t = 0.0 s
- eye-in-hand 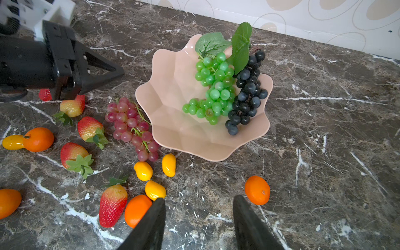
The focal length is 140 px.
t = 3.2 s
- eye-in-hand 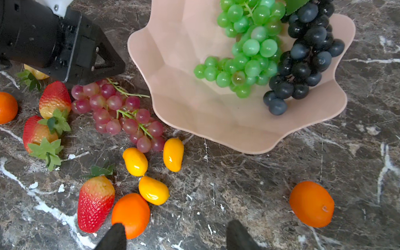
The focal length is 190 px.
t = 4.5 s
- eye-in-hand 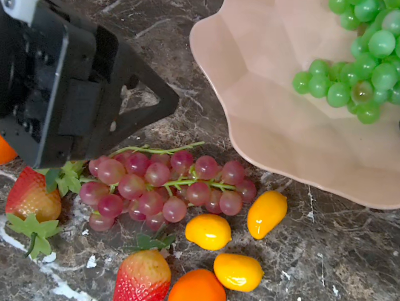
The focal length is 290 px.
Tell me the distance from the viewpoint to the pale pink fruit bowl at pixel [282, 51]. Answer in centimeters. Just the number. 26.6
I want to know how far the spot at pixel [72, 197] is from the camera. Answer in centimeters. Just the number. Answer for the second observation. 23.3
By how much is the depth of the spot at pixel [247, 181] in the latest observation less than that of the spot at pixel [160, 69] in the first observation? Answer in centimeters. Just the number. 5.4
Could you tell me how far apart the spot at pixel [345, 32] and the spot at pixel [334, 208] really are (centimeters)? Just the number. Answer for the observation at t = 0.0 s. 43.1
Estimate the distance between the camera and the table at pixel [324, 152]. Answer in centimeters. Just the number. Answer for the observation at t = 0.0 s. 29.2
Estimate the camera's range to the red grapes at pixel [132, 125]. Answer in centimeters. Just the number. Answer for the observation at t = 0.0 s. 26.7
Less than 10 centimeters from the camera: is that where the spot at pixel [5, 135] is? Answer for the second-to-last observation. No
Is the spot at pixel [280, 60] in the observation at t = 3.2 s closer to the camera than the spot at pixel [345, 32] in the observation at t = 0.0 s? Yes
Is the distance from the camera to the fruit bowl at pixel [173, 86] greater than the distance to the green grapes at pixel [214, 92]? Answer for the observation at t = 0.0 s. Yes
